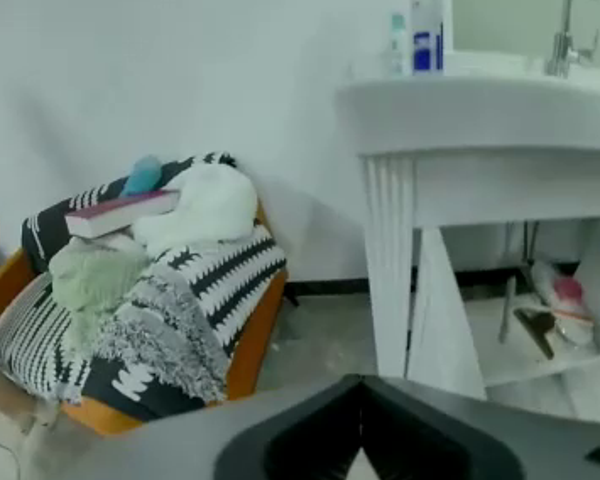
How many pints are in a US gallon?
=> There are eight pints in a US gallon.
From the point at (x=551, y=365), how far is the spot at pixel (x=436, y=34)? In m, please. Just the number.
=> 0.785
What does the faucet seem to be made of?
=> Shiny metal, probably chrome-plated.
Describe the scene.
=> A chair draped with a black and white patterned throw stands against a pale wall, with a book and soft, fluffy items piled on it. To the right is a white washstand with a faucet, a few bottles on top and some items on an open shelf below. Dark gripper fingers show at the bottom edge.
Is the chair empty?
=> No, things are piled on it.
